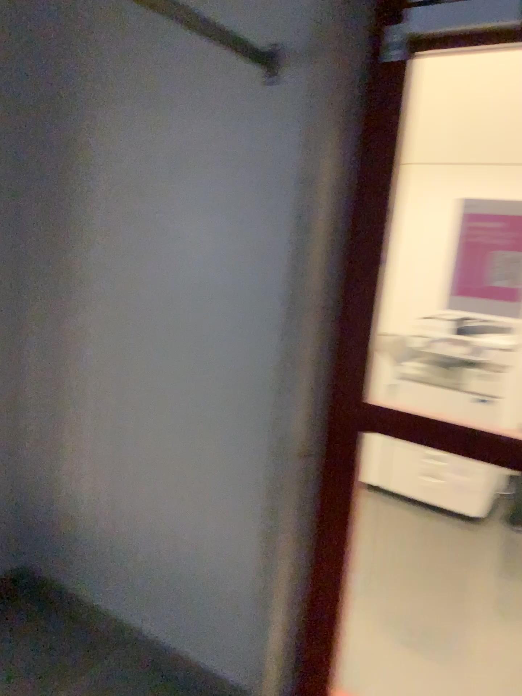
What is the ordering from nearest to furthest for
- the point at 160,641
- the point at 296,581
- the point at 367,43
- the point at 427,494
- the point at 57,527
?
the point at 367,43, the point at 296,581, the point at 160,641, the point at 57,527, the point at 427,494

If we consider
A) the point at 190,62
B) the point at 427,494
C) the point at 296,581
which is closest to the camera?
the point at 190,62

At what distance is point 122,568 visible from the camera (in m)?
2.12

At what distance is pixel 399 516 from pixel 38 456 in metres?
2.13

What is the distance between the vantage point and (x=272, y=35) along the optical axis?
5.19ft

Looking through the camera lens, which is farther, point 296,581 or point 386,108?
point 296,581

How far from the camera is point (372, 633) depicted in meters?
2.35

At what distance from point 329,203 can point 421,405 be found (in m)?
2.08

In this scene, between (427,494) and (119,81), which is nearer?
(119,81)

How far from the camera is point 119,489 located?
208 cm

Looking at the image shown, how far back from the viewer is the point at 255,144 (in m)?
1.65

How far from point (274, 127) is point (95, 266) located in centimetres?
82

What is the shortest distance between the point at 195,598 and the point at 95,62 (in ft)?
6.02

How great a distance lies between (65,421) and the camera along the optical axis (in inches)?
86.5

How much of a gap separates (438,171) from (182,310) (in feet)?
9.24

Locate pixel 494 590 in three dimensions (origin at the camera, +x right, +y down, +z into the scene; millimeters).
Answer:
(1123, 1194, 2756)

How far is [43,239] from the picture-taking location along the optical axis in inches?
85.0

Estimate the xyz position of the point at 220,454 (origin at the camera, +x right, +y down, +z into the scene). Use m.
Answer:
(-0.13, 0.36, 1.83)

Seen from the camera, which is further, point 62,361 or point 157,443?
point 62,361

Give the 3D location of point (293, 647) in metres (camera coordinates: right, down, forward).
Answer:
(0.11, 1.01, 1.89)

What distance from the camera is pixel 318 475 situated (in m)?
1.76

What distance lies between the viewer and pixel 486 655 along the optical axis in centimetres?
229

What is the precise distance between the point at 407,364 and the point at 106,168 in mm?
2297
